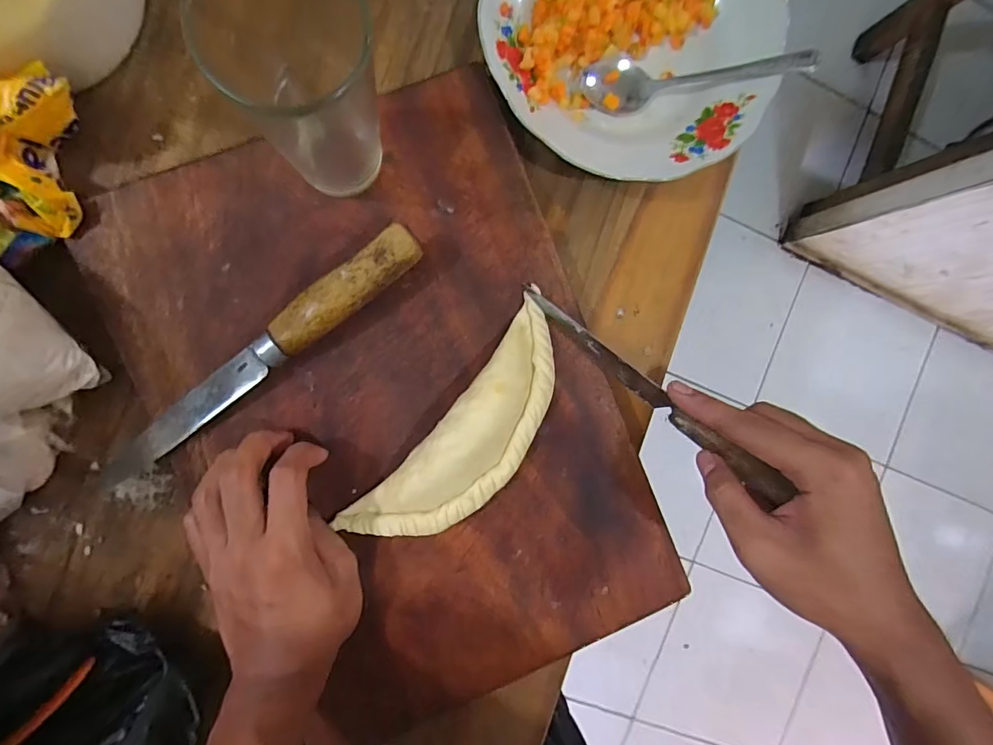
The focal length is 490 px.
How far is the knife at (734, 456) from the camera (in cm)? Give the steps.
Opposite edges: (531, 286), (783, 505)
Actual size across the view ≈ 21.2 cm
Apparent size = √((783 − 531)² + (505 − 286)²) = 334 px
Distance = focal length × actual size / apparent size = 490 × 21.2 / 334 = 31.1 cm
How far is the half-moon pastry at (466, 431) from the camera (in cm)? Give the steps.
Opposite edges: (534, 303), (338, 531)
Actual size across the view ≈ 19.4 cm
Apparent size = √((534 − 338)² + (531 − 303)²) = 301 px
Distance = focal length × actual size / apparent size = 490 × 19.4 / 301 = 31.6 cm
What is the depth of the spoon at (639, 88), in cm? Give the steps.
Opposite edges: (579, 77), (816, 65)
Actual size across the view ≈ 16.3 cm
Apparent size = √((816 − 579)² + (77 − 65)²) = 237 px
Distance = focal length × actual size / apparent size = 490 × 16.3 / 237 = 33.7 cm
